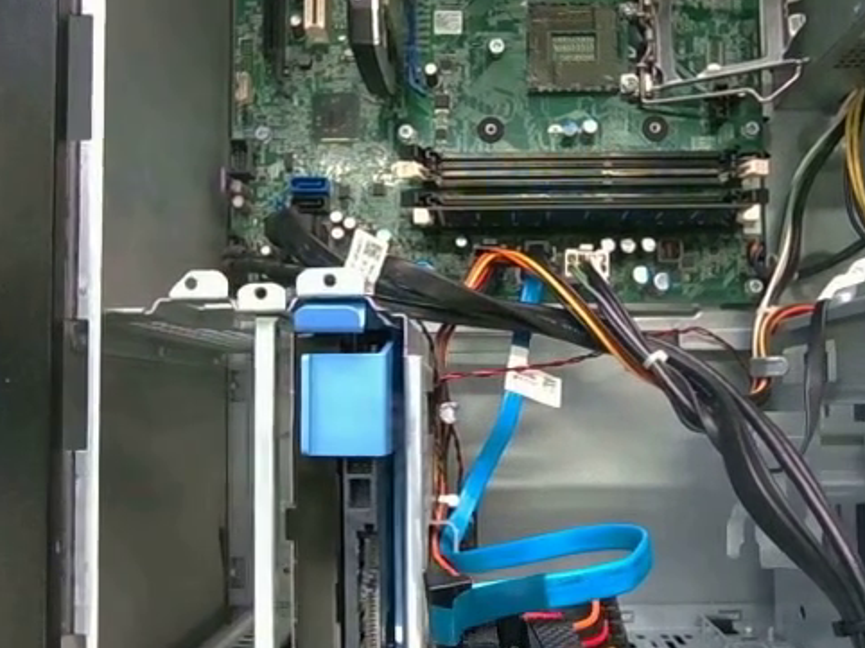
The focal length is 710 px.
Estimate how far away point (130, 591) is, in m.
0.23
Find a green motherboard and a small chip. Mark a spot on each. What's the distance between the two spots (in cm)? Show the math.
Green motherboard: at (510, 45), depth ≈ 32.7 cm
Small chip: at (334, 108), depth ≈ 32.6 cm
Gap in the image plane ≈ 8.6 cm
Depth gap = 32.7 - 32.6 = 0.1 cm
Straight-line distance = √(gap in the image plane² + depth gap²) = √(8.6² + 0.1²) = 8.6 cm
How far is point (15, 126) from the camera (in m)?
0.17
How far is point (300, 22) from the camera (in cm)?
31.9
